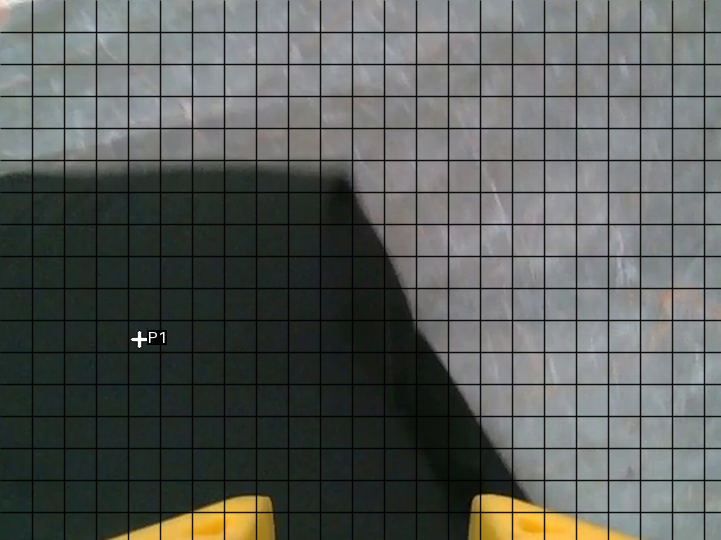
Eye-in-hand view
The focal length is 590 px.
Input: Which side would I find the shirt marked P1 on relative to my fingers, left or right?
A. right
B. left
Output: B
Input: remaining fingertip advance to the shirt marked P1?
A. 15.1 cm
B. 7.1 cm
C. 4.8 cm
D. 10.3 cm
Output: A
